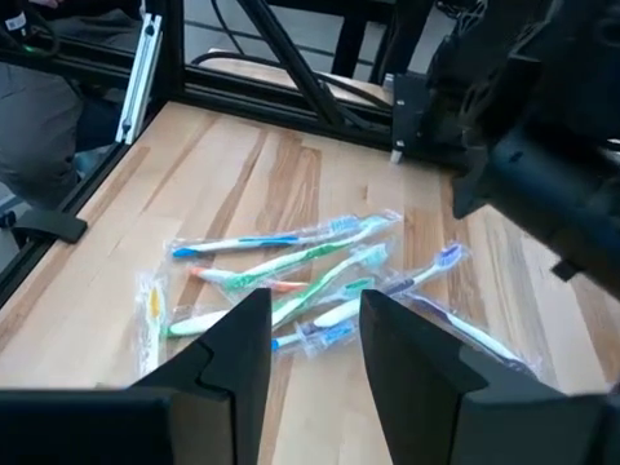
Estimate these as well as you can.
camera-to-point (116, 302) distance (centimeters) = 33.2
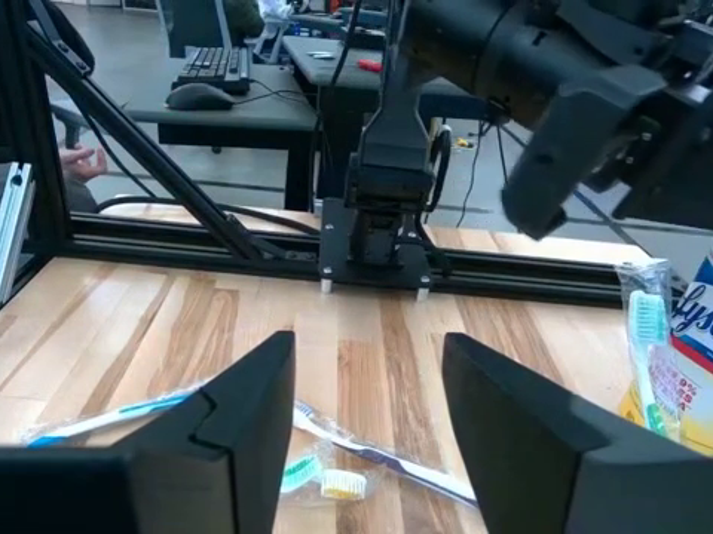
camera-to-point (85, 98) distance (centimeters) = 43.3
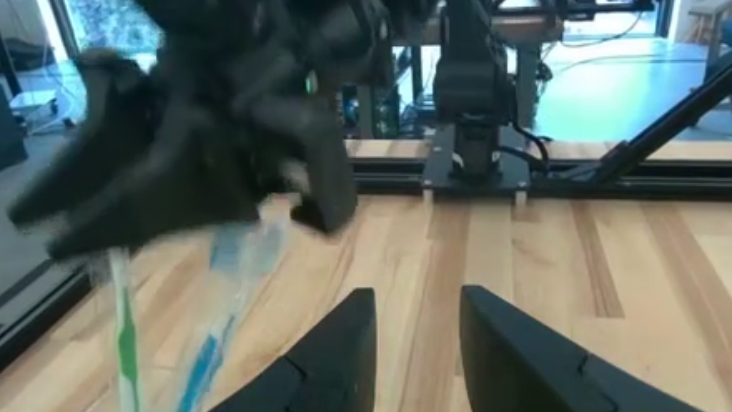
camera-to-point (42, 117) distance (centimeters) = 388.1
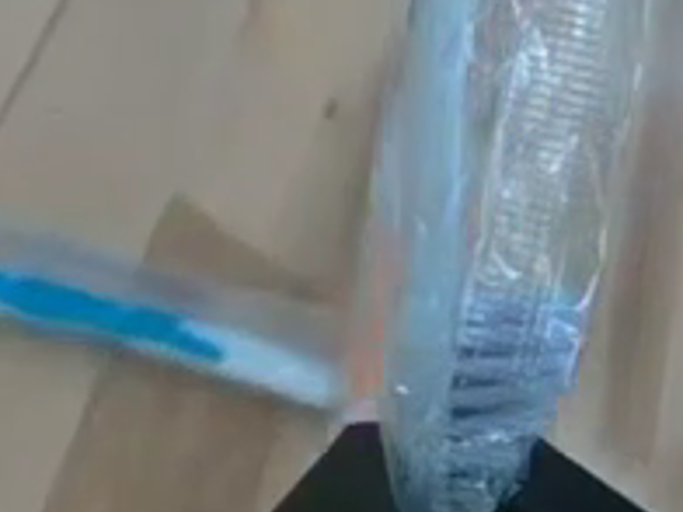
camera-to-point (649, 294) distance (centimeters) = 37.2
